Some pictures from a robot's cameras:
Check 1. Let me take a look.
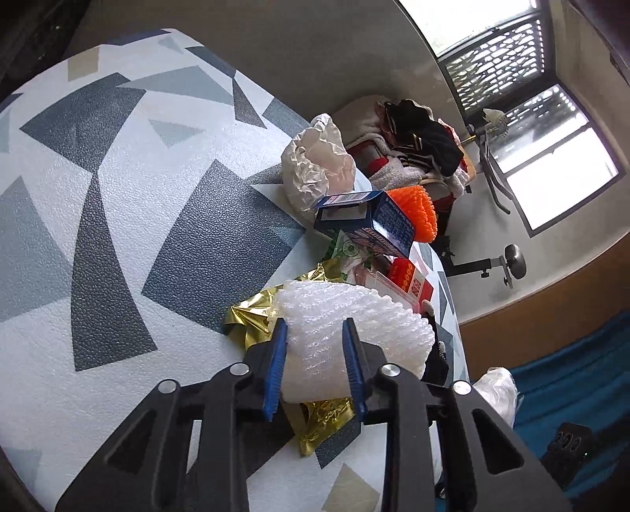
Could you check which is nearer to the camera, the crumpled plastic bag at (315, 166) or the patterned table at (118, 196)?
The patterned table, it seems.
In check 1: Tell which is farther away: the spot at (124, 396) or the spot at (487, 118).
Looks like the spot at (487, 118).
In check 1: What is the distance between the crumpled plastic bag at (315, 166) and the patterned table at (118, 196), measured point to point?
20.2 cm
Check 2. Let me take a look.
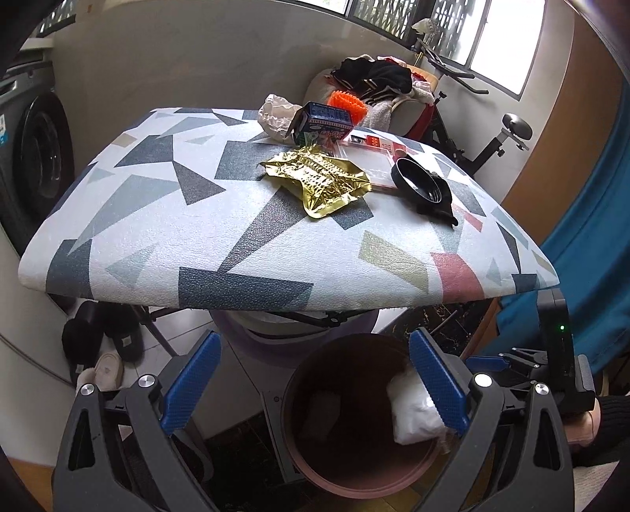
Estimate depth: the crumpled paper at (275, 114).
Around 41.2 cm.
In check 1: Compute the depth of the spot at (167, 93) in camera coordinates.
Close to 18.7 cm.
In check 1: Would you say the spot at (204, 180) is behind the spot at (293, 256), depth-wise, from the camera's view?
No
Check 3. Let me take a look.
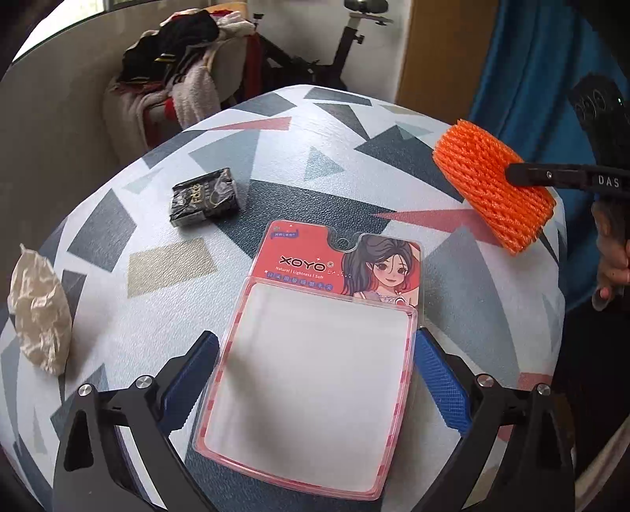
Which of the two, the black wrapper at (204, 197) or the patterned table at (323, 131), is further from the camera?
The patterned table is more distant.
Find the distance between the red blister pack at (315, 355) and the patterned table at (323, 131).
Straight line: 28.8 cm.
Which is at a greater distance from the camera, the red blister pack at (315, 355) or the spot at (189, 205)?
The spot at (189, 205) is the more distant one.
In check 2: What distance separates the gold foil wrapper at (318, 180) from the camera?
Close to 30.2 cm.
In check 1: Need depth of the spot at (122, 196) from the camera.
It's roughly 12.7 cm from the lens.
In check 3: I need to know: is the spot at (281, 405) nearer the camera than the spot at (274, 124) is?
Yes
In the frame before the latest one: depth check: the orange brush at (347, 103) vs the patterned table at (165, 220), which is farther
The orange brush is more distant.
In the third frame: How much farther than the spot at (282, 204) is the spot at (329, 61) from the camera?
By about 82.6 cm.
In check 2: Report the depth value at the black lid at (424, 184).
The black lid at (424, 184) sits about 38.0 cm away.
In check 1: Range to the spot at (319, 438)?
About 15.0 cm.
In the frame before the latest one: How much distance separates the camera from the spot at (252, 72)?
Around 91.9 cm.
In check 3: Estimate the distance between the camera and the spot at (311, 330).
That's 12.1 cm.
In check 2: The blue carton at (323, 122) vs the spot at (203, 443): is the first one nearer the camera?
Yes
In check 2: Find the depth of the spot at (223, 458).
I'd estimate 41.9 cm.
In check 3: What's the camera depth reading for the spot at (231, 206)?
20.2 cm.
